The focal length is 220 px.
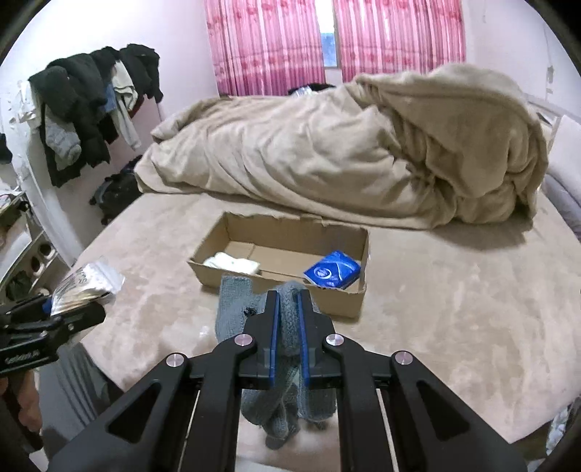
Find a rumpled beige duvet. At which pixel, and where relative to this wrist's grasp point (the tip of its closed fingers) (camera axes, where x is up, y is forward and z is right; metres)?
[327,152], offset (0.203, 0.279, 0.077)

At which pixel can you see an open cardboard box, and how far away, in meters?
[232,235], 0.413 meters

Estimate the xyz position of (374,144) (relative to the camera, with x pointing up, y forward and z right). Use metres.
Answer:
(0.176, 0.373, 0.164)

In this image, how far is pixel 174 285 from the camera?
0.357 m

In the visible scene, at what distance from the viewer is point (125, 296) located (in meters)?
0.342

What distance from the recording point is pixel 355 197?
1.380 feet

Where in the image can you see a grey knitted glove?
[255,305]

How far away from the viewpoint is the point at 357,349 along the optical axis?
0.068 meters

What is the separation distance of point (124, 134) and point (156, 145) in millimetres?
980

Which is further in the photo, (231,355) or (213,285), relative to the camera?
(213,285)

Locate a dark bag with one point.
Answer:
(115, 191)

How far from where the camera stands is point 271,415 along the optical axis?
0.096m

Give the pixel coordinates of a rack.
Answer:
(30, 257)

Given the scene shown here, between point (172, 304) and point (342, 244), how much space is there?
29.9 cm

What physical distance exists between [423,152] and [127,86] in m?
1.702

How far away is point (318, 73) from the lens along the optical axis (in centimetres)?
203.0

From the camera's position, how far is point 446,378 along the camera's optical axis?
0.193 meters

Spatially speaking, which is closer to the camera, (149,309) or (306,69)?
(149,309)

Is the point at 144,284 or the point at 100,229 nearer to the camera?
the point at 144,284

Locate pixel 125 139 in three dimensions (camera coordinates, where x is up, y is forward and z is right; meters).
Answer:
(0.712, 1.185, -1.162)

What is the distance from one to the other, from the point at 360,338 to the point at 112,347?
407mm

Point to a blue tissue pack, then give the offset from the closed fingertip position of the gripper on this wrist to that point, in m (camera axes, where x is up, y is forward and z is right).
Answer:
(331,270), offset (-0.011, 0.193, 0.064)

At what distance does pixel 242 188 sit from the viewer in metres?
0.519
